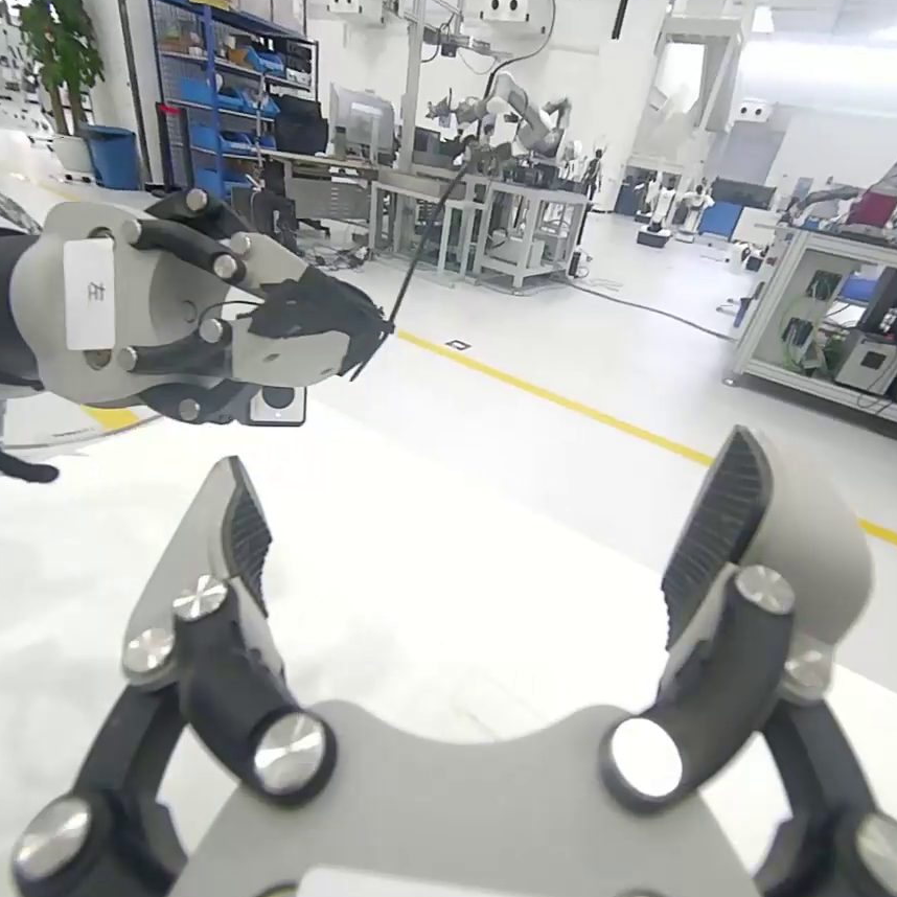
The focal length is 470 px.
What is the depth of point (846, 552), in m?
0.074
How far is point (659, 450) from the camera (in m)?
2.097
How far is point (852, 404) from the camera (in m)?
2.609
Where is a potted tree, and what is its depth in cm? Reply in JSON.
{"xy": [47, 16], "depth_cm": 379.1}
